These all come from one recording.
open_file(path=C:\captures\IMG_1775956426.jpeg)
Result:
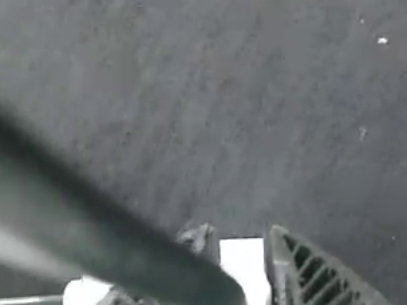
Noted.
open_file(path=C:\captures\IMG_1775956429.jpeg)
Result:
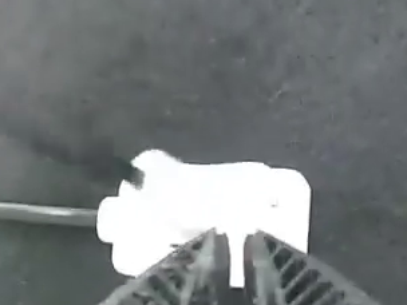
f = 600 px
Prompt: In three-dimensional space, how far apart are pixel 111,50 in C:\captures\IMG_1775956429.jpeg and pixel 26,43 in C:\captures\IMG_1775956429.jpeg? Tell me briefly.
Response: About 1 inch.

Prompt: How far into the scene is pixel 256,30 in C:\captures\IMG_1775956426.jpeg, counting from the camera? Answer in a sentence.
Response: Pixel 256,30 in C:\captures\IMG_1775956426.jpeg sits about 6 inches away.

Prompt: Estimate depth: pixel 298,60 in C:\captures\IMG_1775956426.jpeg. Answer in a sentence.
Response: Its depth is about 6 inches.

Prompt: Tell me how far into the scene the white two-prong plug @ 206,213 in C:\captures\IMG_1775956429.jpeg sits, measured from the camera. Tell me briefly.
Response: Looks like 6 inches.

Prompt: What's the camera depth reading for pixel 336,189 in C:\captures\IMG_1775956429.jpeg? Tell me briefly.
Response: 6 inches or so.

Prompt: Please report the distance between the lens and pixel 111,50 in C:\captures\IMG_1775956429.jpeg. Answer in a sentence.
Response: It's about 7 inches away.

